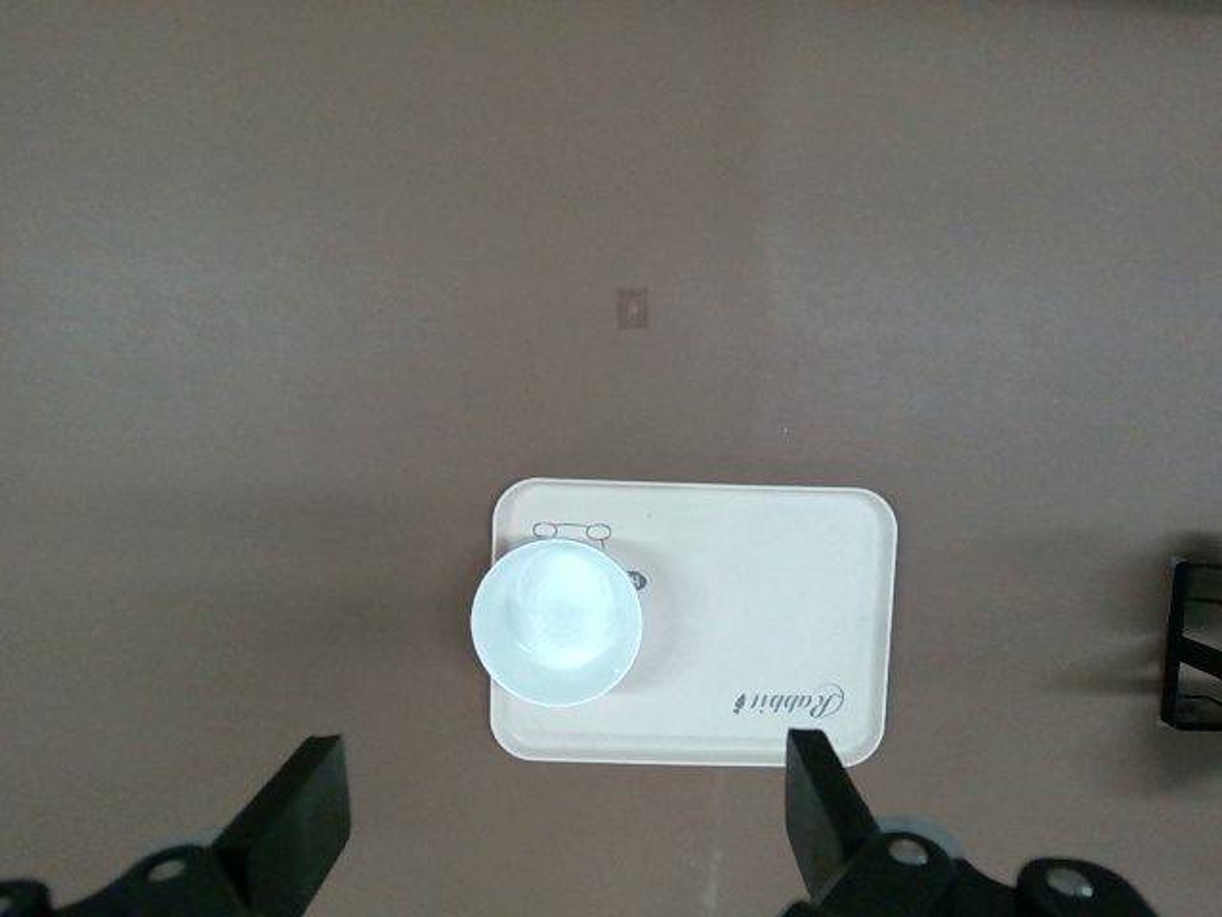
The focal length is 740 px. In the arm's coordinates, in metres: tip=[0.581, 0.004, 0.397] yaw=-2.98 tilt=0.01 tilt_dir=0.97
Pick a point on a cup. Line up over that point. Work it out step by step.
Cup: at (558, 606)
Going straight down, the gripper lands at: (608, 498)
Error right in the image: about -0.038 m
Error up in the image: about -0.079 m
Image right, in the arm's axes = (cos(yaw), sin(yaw)) = (cos(-2.98), sin(-2.98)) = (-0.987, -0.161)
Image up, in the arm's axes = (-sin(yaw), cos(yaw)) = (0.161, -0.987)
Move = error right * image right + error up * image up = -0.038 * (-0.987, -0.161) + (-0.079) * (0.161, -0.987) = (0.025, 0.084) m
Goal = tip + move = (0.581, 0.004) + (0.025, 0.084) = (0.606, 0.088) m
Length of the move = sqrt(0.025^2 + 0.084^2) = 0.088 m
Lined up already (within 0.02 m)? 0.088 >= 0.02, so no
